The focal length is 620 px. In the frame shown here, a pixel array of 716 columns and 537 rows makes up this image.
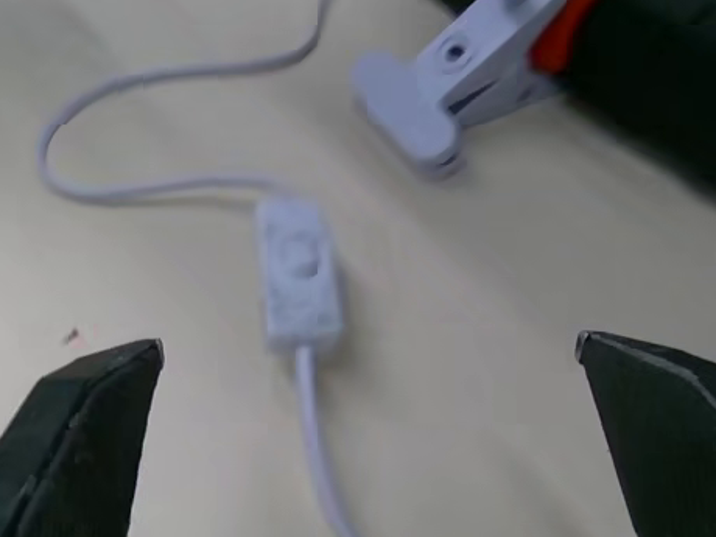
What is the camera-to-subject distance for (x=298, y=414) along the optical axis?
205 mm

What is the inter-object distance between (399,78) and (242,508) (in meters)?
0.205

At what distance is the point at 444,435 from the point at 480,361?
0.034 m

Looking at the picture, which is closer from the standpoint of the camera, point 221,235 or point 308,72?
point 221,235

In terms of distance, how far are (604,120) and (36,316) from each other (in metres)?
0.279

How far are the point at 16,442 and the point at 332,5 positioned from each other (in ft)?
1.151

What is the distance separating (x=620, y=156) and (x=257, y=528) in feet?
0.787

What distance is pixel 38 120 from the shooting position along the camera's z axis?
0.939 feet

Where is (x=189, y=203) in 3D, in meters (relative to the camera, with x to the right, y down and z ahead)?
(-0.073, -0.028, 0.261)

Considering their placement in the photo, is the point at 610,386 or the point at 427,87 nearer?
the point at 610,386

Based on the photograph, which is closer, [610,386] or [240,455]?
[610,386]

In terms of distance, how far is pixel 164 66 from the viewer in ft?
1.050

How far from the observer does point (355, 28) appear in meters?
0.355

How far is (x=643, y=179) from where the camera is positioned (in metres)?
0.298

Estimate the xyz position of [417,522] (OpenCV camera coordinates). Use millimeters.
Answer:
(18, 78, 186)

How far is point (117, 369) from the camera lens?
0.261 ft

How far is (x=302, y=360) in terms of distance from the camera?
207mm

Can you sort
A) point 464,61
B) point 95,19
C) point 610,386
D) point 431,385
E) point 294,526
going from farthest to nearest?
point 95,19 → point 464,61 → point 431,385 → point 294,526 → point 610,386

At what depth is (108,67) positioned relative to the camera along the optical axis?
0.316m

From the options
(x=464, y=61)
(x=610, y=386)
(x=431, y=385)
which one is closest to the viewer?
(x=610, y=386)

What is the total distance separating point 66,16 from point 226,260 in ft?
0.678

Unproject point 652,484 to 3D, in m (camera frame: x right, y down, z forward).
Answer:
(0.039, 0.029, 0.082)

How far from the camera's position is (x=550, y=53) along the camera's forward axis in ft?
0.987
